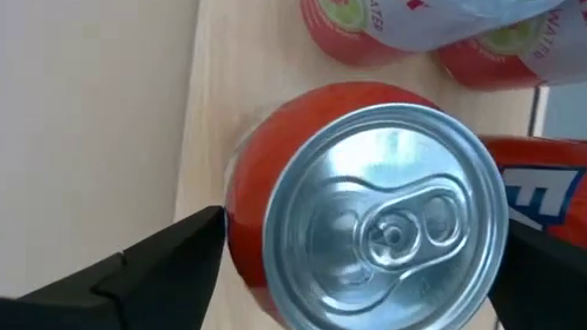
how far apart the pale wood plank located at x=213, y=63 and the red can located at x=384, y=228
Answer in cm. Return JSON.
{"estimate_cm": 13.9}
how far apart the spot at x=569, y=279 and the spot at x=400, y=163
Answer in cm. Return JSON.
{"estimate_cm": 3.7}
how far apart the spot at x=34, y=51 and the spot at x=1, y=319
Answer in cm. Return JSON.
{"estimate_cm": 18.6}
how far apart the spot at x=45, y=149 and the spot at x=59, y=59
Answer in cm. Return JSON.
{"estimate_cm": 4.4}
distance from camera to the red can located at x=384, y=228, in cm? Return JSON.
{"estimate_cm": 7.8}
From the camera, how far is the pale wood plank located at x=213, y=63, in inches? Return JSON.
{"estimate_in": 7.4}
